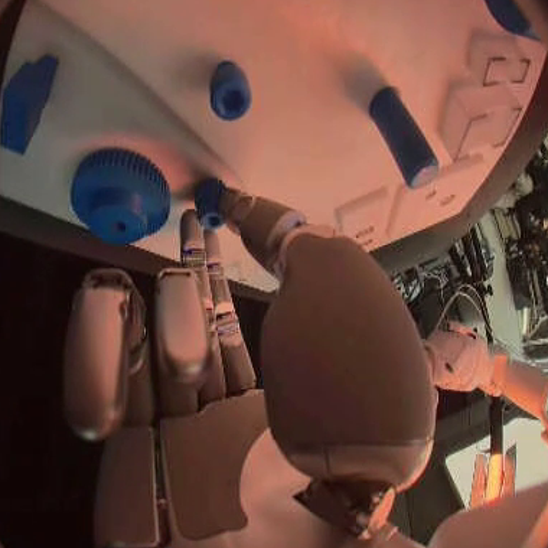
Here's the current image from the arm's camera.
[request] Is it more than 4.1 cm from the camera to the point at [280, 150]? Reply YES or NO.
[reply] YES
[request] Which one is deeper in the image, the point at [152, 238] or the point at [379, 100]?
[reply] Between the point at [379, 100] and the point at [152, 238], the greater distance from the camera belongs to the point at [152, 238].
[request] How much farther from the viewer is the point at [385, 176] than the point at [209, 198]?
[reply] The depth gap between the point at [209, 198] and the farther point at [385, 176] is 2.9 cm.
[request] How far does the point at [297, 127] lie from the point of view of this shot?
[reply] Measured from the camera, the point at [297, 127] is 8.4 cm away.
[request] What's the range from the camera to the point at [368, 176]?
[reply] The depth of the point at [368, 176] is 13.2 cm.
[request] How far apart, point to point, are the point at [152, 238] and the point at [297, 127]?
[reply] In the real scene, the point at [152, 238] and the point at [297, 127] are separated by 13.4 cm, point to point.
